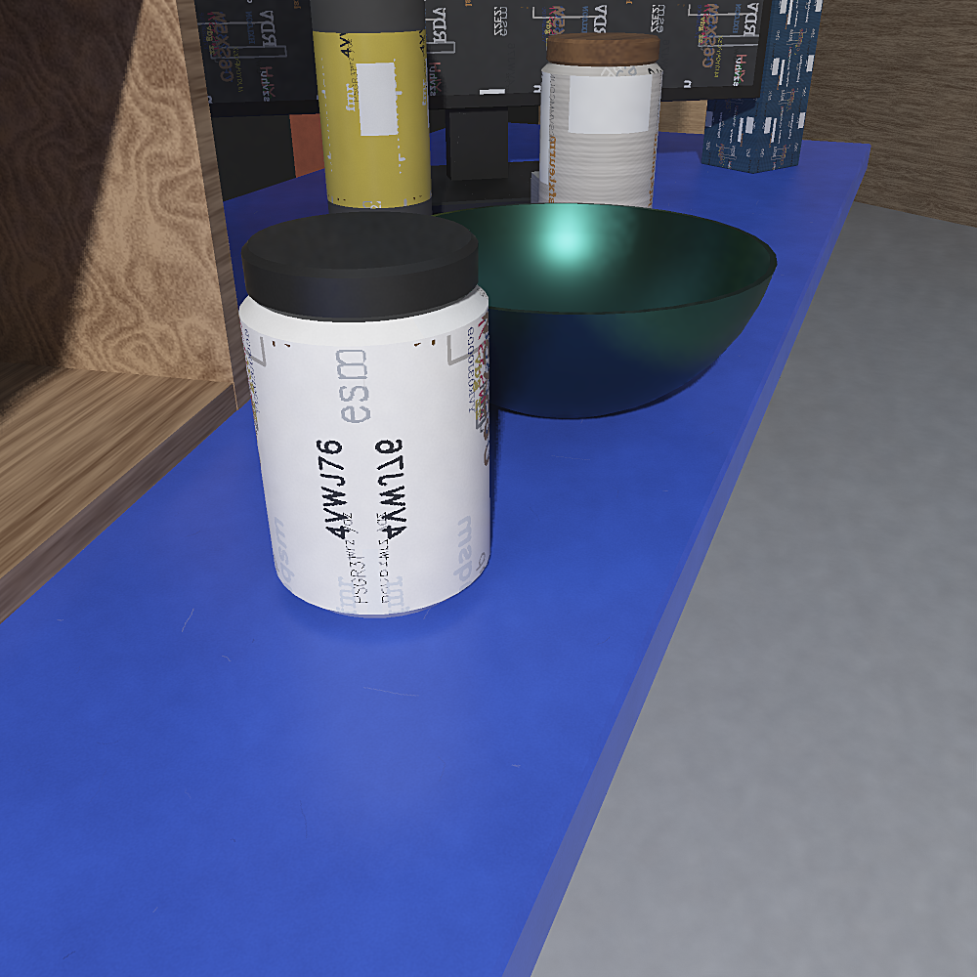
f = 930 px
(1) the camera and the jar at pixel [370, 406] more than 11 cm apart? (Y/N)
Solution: Y
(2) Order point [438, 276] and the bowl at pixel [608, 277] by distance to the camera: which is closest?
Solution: point [438, 276]
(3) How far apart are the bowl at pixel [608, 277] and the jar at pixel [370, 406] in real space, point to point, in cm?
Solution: approx. 29.7 cm
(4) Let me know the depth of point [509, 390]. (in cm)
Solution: approx. 40.4 cm
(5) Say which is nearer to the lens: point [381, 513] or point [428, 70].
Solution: point [381, 513]
